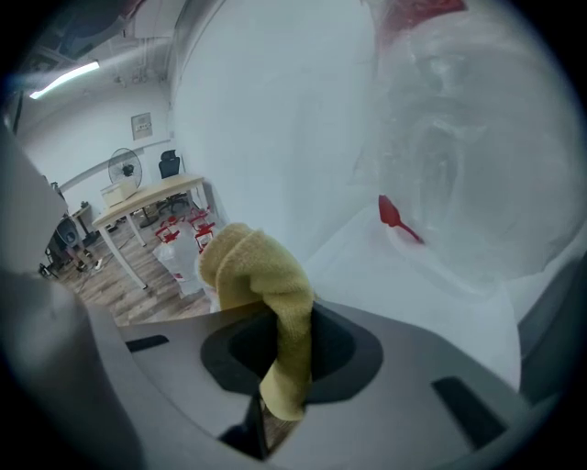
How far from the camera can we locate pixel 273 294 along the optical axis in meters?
0.085

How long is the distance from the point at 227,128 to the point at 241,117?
0.153 meters

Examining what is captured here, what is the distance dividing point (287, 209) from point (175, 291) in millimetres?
1198

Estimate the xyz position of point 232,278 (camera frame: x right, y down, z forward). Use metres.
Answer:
(-0.040, 0.030, 0.085)

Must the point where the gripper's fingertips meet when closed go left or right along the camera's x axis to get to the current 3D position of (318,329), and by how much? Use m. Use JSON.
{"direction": "right", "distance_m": 0.024}

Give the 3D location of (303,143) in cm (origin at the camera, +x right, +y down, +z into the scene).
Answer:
(3.0, -26.0, 36.3)

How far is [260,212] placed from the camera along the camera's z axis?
67.4cm

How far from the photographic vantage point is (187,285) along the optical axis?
862 mm

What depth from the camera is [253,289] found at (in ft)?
0.286

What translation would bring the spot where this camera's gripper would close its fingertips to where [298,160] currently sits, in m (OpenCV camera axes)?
(0.025, -0.278, 0.293)

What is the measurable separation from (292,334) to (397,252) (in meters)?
0.136

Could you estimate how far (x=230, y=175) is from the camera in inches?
29.04

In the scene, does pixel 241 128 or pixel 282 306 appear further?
pixel 241 128

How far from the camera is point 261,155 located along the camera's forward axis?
49.8 centimetres

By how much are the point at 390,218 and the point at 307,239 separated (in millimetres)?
400

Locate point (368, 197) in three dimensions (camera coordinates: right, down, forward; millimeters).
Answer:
(185, -86, 310)

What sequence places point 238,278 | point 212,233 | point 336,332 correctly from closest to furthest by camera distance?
point 336,332
point 238,278
point 212,233

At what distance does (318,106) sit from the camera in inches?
11.11

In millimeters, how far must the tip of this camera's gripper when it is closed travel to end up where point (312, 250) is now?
429

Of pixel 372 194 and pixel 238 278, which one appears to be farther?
pixel 372 194

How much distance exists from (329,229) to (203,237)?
697mm

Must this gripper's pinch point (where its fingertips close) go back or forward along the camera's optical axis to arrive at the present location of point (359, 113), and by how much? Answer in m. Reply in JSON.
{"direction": "forward", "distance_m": 0.127}

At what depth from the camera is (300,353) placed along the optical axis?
0.082m

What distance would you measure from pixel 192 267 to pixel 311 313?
105.5 cm

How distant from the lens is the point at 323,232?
0.455 meters

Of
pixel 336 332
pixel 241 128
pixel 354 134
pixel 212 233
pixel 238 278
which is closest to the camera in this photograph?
pixel 336 332

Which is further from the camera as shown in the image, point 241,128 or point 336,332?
point 241,128
